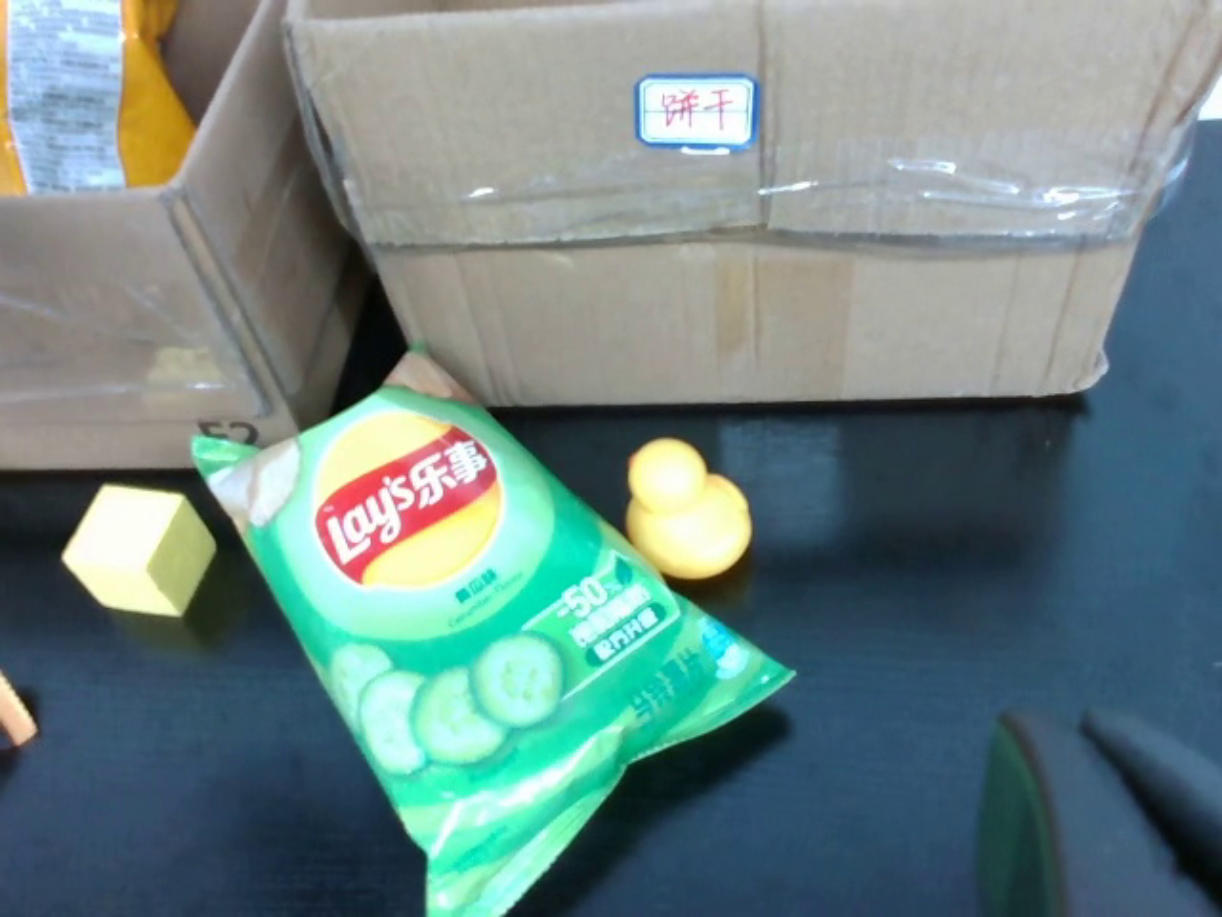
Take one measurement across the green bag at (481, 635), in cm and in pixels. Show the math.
Physical size ≈ 15.7 cm
Edge pixels: (314, 430), (609, 791)
Apparent size = √((609 - 314)² + (791 - 430)²) = 466 px
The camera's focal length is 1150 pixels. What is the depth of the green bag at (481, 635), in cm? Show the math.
Depth = focal length · physical size / apparent size = 1150 · 15.7 / 466 = 38.7 cm
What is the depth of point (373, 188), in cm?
40.9
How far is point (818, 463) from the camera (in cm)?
47.0
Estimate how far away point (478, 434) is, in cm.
41.2
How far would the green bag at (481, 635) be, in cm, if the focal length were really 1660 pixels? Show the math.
Depth = focal length · physical size / apparent size = 1660 · 15.7 / 466 = 55.9 cm
